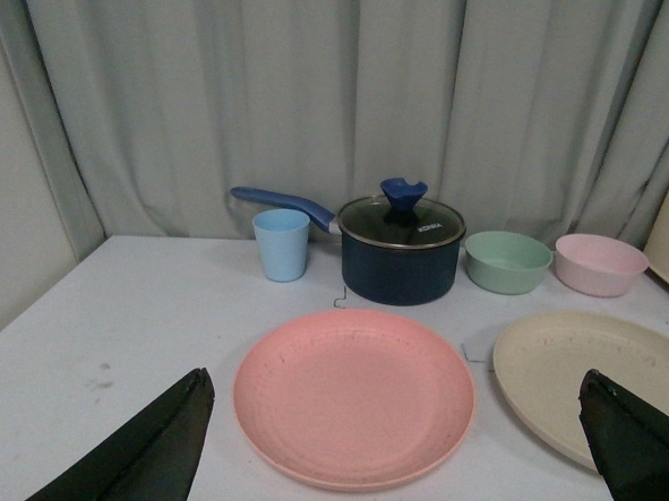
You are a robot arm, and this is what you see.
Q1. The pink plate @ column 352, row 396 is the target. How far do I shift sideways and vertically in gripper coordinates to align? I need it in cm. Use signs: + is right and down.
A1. [-0.2, 25.2]

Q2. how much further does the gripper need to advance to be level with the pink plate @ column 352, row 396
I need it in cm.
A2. 24.7

